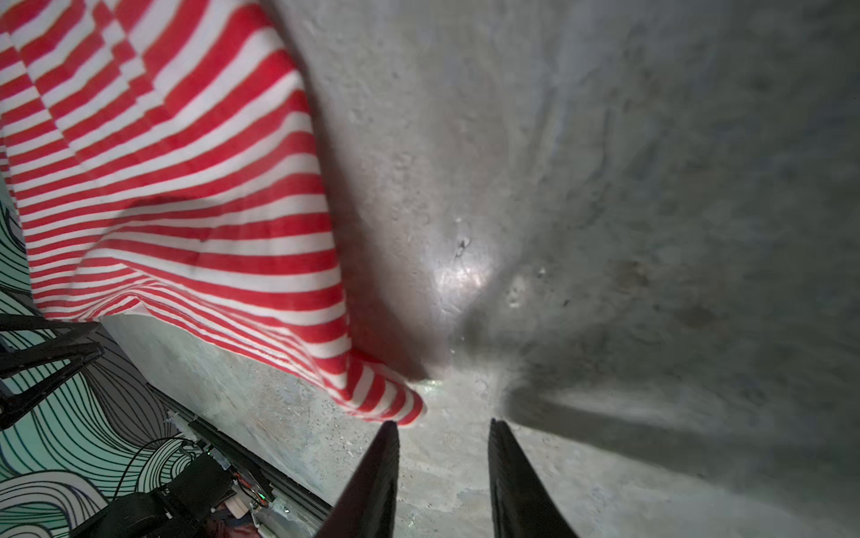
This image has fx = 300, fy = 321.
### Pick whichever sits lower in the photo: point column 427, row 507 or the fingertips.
point column 427, row 507

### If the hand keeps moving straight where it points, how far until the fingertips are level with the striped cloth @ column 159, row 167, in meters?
roughly 0.055 m

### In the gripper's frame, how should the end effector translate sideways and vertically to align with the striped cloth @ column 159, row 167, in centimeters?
left 10.3 cm, up 6.7 cm

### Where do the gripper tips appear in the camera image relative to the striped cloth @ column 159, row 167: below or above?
below

